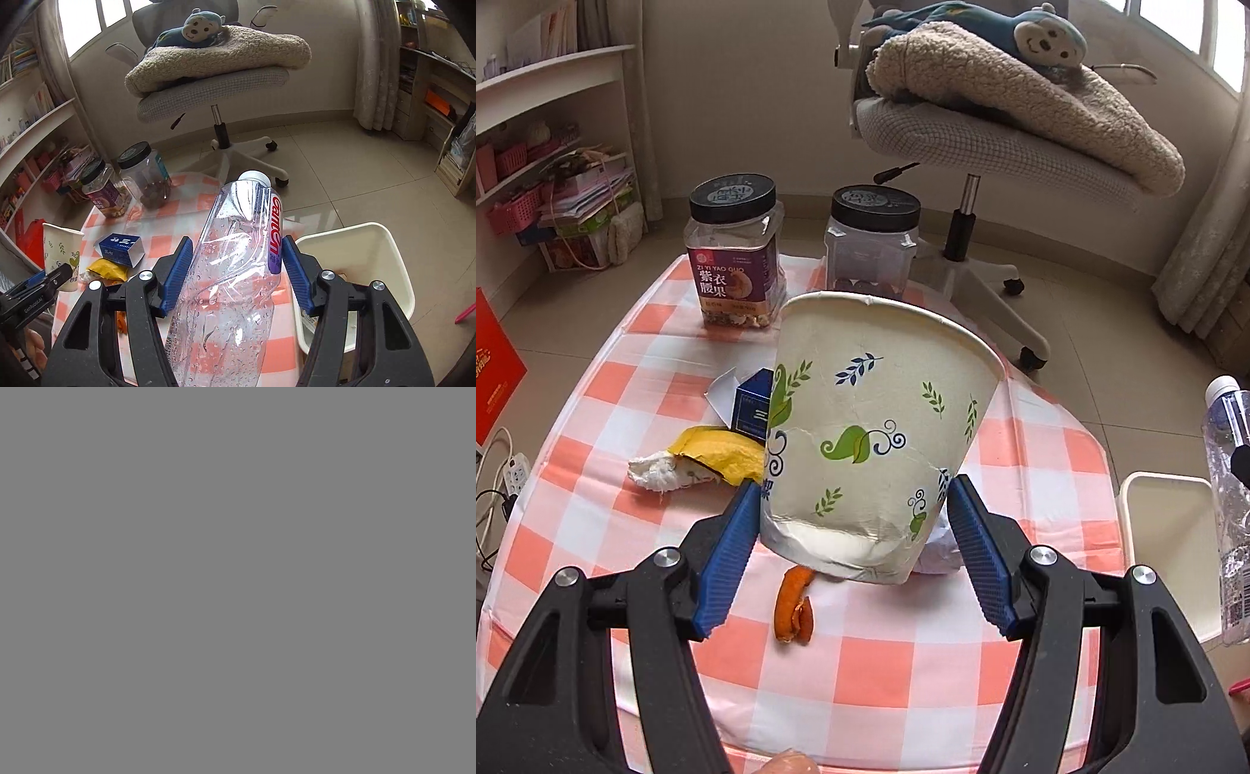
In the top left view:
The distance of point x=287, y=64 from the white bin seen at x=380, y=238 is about 51.9 cm.
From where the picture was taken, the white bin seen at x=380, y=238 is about 28.9 cm away.
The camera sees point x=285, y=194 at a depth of 77.1 cm.
